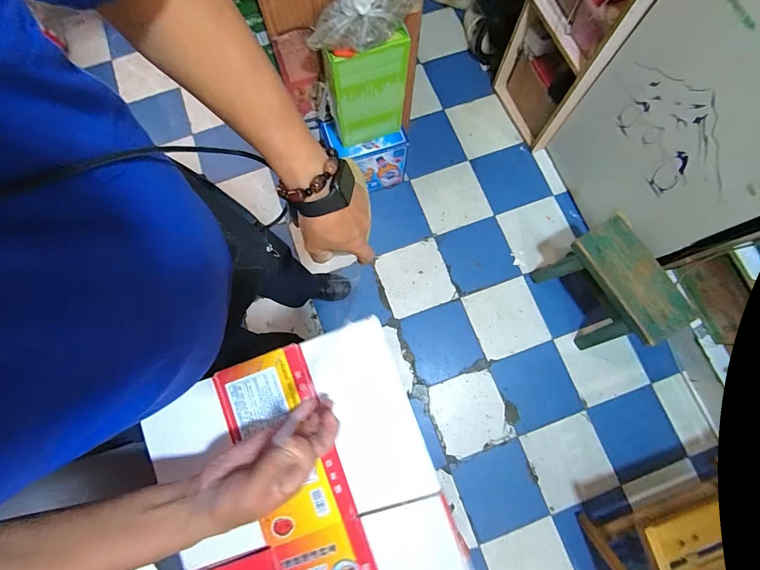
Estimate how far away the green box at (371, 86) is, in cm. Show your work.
Opposite edges: (402, 27), (345, 146)
Physical size: about 37.3 cm
Size in pixels = sqrt((402 - 345)^2 + (146 - 27)^2) = 132 px
Focal length: about 360 px
Distance from the camera = focal length * physical size / size in pixels = 360 * 37.3 / 132 = 101.7 cm
